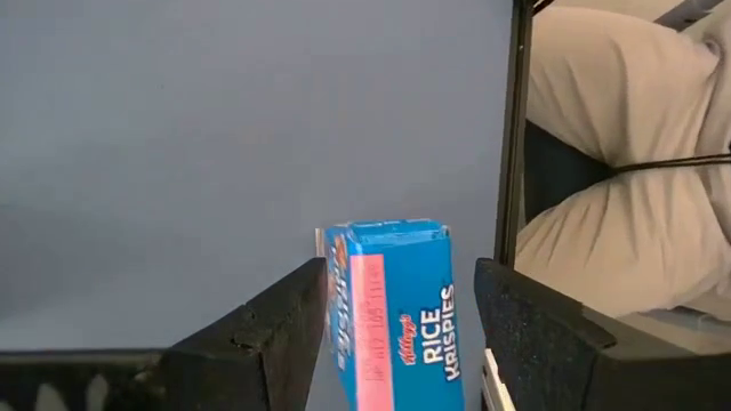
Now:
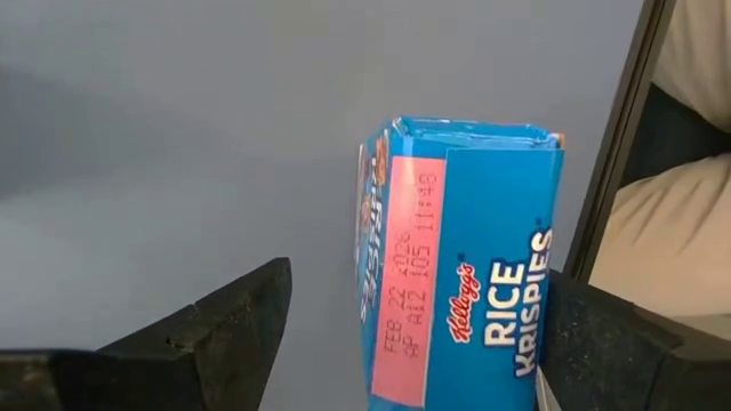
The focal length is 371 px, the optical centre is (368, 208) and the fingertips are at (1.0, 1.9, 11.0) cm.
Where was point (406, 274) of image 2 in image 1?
[369, 327]
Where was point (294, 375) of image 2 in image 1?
out of view
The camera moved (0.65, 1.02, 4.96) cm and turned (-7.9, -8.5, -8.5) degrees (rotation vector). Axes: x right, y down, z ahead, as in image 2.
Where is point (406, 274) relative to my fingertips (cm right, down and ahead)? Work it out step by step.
Match in image 1: (369, 327)
Lens distortion: small
Without the rotation = (369, 327) rotated by (7.9, 8.5, 8.5) degrees = (410, 276)
Shift in x = 410 - 406 = 4 px, too small to triangulate
Estimated depth ≈ 8.0 cm
Right of the camera = (x - centre x) * depth / focal length = (406 - 368) * 8.0 / 371 = 0.8 cm
Down from the camera = (y - centre y) * depth / focal length = (274 - 208) * 8.0 / 371 = 1.4 cm
Offset = (right, down, depth) - fingertips = (0.8, 1.4, 8.0) - (1.0, 1.9, 11.0) = (-0.2, -0.5, -3.0) cm
Would closing now pinch that exact spot? maybe
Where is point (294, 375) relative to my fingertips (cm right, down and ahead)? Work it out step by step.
Match in image 1: out of view, so can't triangulate
Estimated depth ≈ 22.6 cm
Right of the camera = (x - centre x) * depth / focal length = (294 - 368) * 22.6 / 371 = -4.5 cm
Down from the camera = (y - centre y) * depth / focal length = (375 - 208) * 22.6 / 371 = 10.2 cm
Offset = (right, down, depth) - fingertips = (-4.5, 10.2, 22.6) - (1.0, 1.9, 11.0) = (-5.5, 8.3, 11.6) cm
Would closing now pinch that exact spot? no
